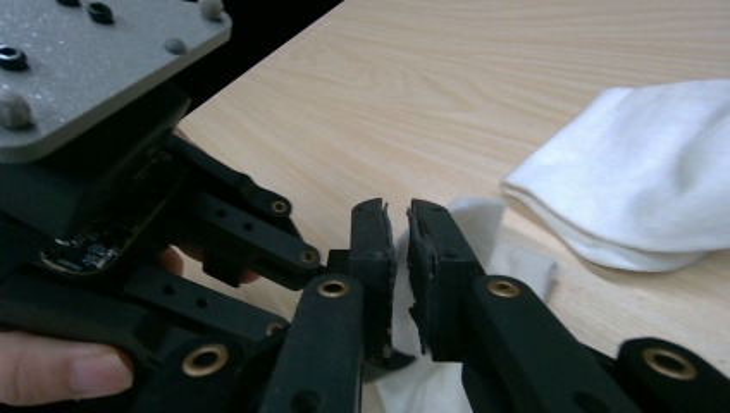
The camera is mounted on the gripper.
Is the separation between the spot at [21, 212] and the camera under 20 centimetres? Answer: Yep.
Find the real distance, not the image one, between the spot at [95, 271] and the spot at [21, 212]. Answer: 1.9 centimetres.
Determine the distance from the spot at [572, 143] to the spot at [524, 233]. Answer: 5.4 centimetres.
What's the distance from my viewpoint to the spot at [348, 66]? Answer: 35.6 centimetres.
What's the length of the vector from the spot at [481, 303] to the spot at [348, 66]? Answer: 32.4 centimetres.
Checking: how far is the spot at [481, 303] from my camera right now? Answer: 7.3 centimetres.
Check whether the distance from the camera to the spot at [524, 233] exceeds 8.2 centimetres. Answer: Yep.
